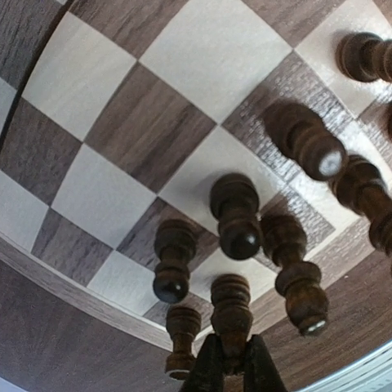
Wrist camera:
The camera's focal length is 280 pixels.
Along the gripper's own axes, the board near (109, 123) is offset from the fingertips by 3.7 centimetres left, 7.8 centimetres up and 1.4 centimetres forward.
